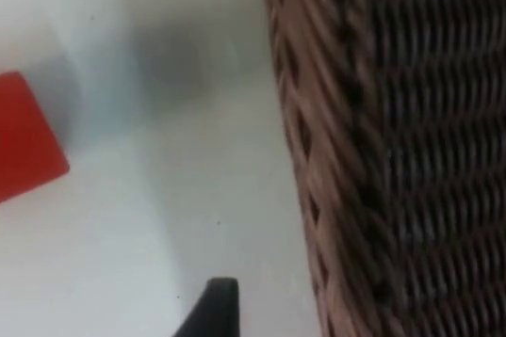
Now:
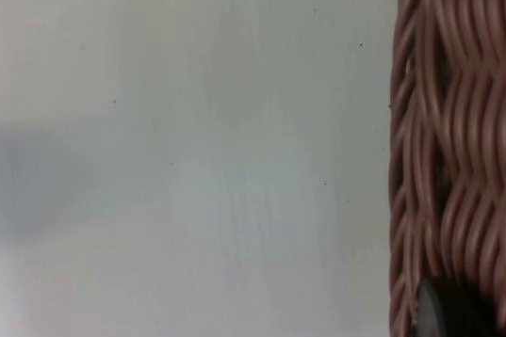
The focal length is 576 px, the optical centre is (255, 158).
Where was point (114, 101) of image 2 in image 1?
out of view
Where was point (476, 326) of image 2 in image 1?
on the gripper
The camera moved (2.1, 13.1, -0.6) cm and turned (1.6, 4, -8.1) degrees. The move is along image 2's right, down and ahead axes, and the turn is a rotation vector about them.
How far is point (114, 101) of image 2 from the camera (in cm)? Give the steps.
Same point in image 1: out of view, so can't triangulate
Depth by eye ≈ 21.4 cm
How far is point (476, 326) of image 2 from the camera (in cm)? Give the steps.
Same point in image 1: it moves with the camera, so can't triangulate
Depth by eye ≈ 9.3 cm
